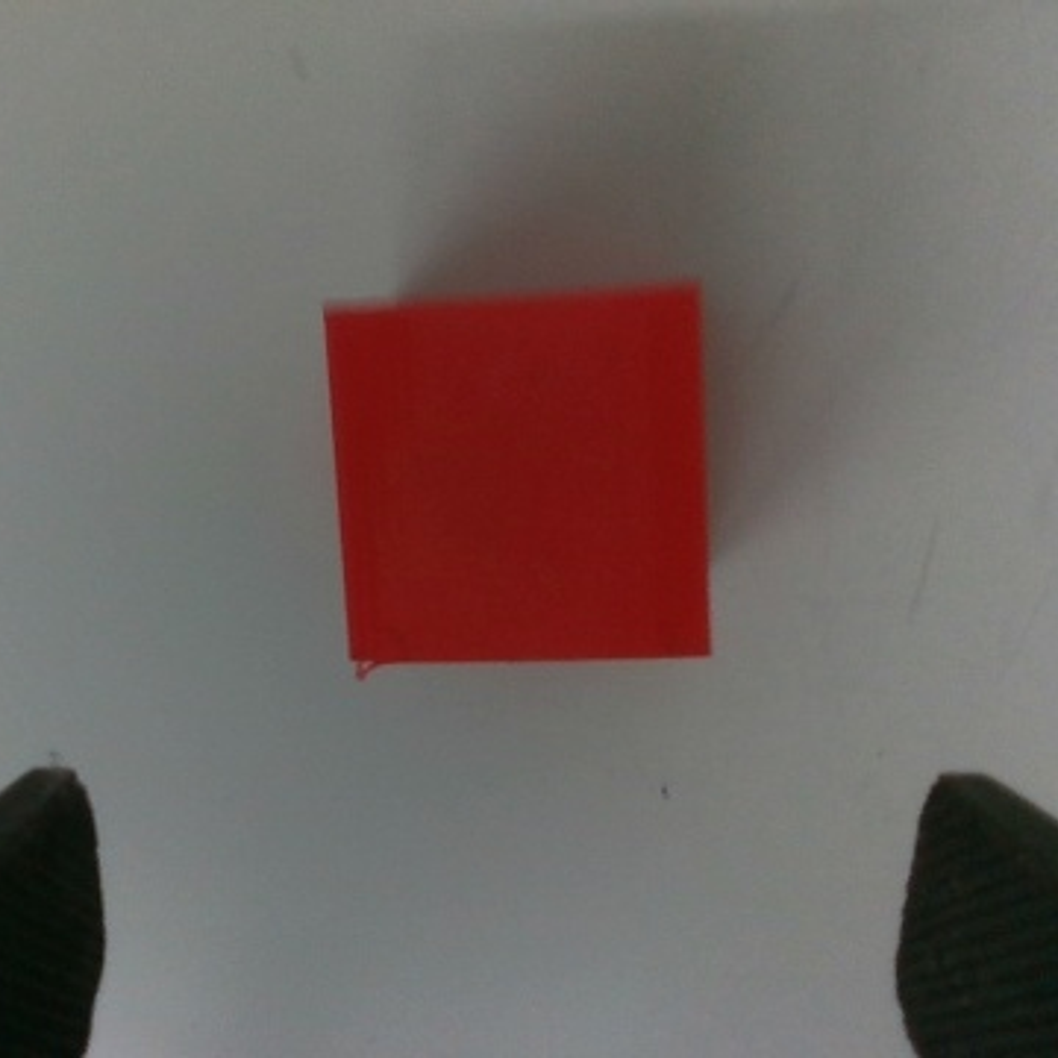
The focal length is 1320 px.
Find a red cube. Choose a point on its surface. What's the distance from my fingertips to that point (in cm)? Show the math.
Where the fingertips would meet: pixel (486, 893), depth ≈ 11.9 cm
Red cube: pixel (518, 401), depth ≈ 17.4 cm
Ahead = object depth - fingertip depth = 17.4 - 11.9 = 5.5 cm
Right of the fingertips ≈ 0.8 cm
Down from the fingertips ≈ -5.0 cm
Straight-line distance = sqrt(ahead^2 + right^2 + down^2) = sqrt(5.5^2 + 0.8^2 + (-5.0)^2) = 7.5 cm
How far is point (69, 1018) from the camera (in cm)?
11.3
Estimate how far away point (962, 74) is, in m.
0.21
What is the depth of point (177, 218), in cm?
23.0
